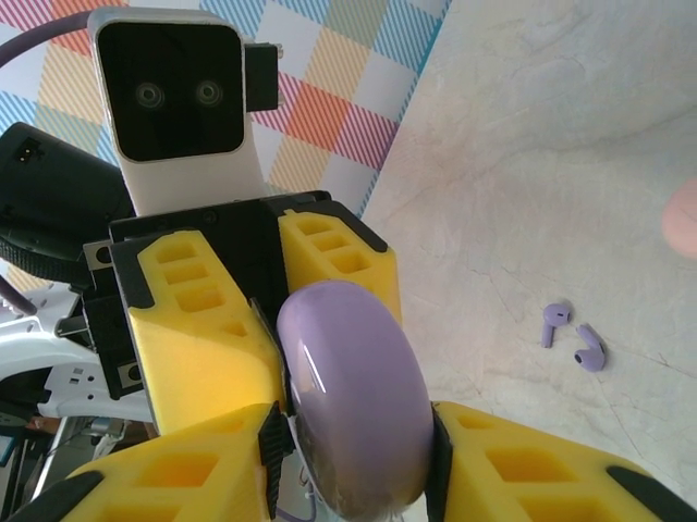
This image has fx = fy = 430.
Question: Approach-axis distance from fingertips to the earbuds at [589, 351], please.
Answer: 14.3 centimeters

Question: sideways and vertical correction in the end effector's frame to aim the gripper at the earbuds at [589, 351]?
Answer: Right: 14.9 centimeters, down: 9.2 centimeters

